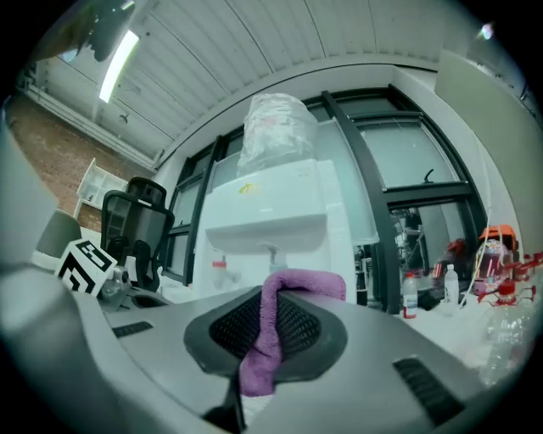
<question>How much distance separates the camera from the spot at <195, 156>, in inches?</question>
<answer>roughly 84.2 inches</answer>
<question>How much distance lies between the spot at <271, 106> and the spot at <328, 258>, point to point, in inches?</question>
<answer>roughly 20.2 inches</answer>
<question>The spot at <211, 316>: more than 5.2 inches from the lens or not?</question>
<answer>no</answer>
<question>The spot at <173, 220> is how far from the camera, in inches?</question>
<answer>roughly 33.2 inches</answer>
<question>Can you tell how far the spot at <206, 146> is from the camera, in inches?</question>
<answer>roughly 78.7 inches</answer>
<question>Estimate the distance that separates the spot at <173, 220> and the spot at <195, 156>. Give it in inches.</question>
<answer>roughly 77.3 inches</answer>
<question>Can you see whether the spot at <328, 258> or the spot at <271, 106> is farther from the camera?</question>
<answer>the spot at <271, 106></answer>
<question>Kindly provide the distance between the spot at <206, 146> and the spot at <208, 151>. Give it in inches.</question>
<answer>roughly 4.2 inches</answer>
